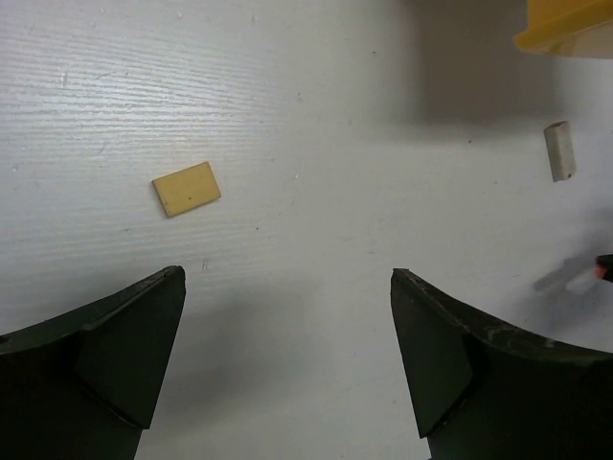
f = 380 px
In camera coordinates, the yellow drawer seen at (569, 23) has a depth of 16.8 centimeters.
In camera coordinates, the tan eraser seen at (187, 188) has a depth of 21.3 centimeters.
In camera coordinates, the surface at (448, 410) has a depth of 9.0 centimeters.
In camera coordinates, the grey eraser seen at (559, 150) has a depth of 35.7 centimeters.
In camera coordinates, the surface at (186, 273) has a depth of 22.6 centimeters.
